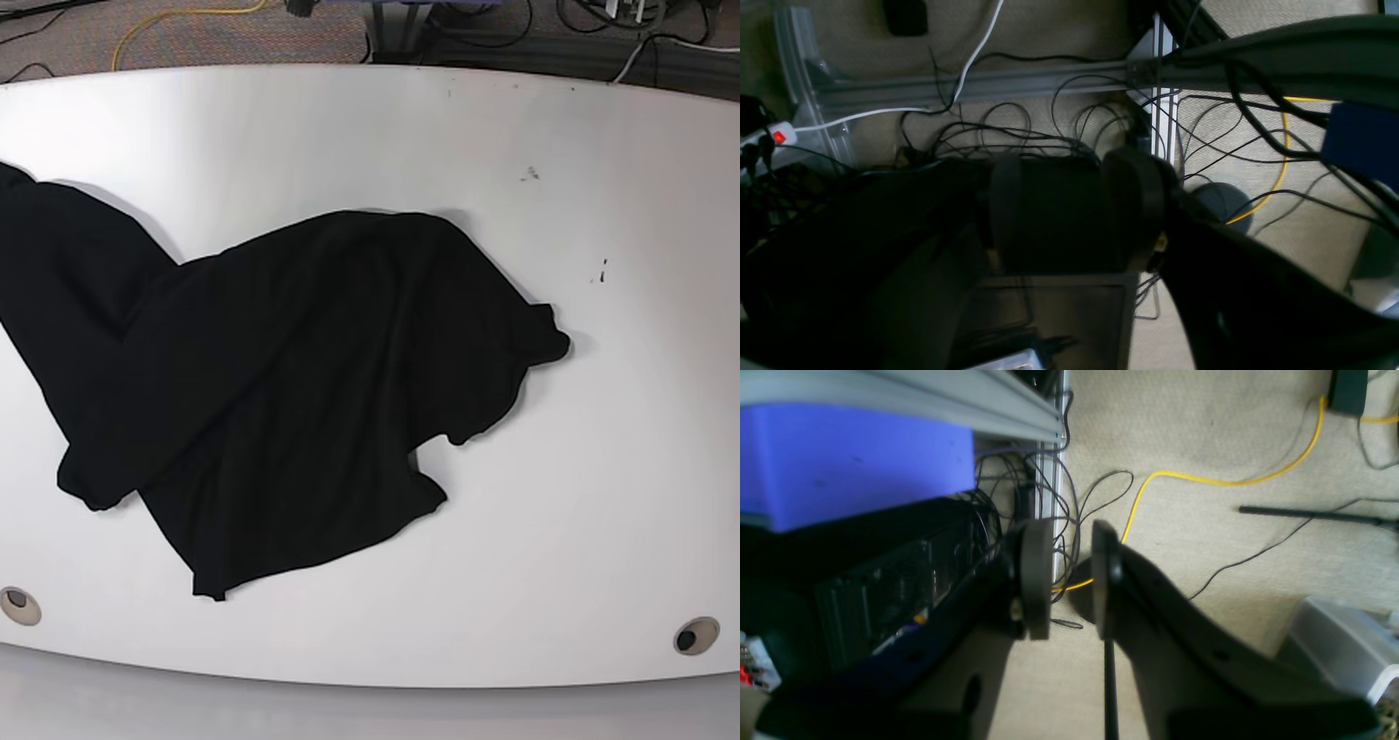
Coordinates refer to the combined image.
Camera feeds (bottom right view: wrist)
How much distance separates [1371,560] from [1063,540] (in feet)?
2.639

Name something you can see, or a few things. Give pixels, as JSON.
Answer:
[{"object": "yellow cable", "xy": [1204, 479]}]

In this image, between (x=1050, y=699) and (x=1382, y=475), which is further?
(x=1050, y=699)

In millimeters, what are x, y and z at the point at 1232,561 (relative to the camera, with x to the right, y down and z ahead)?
(438, 18, 758)

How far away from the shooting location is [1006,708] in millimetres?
1050

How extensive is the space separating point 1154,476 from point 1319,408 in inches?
14.73

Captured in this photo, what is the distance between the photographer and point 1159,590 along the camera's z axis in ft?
0.257

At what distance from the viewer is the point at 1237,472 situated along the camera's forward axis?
0.679 m

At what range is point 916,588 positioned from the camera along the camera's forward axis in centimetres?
52.3

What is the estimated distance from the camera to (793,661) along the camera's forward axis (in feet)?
1.258

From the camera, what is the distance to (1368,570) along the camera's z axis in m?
0.726

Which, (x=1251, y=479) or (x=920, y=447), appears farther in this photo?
(x=1251, y=479)

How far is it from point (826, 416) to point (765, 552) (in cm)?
44.9

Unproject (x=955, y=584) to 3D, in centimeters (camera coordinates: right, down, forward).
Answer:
(-27.4, 7.1, 67.5)

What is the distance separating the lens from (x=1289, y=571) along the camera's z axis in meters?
0.749

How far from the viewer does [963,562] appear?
69.2 centimetres

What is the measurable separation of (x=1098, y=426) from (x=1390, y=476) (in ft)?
2.275

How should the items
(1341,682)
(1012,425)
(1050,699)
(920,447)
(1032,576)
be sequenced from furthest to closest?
(1050,699) → (1341,682) → (1012,425) → (920,447) → (1032,576)
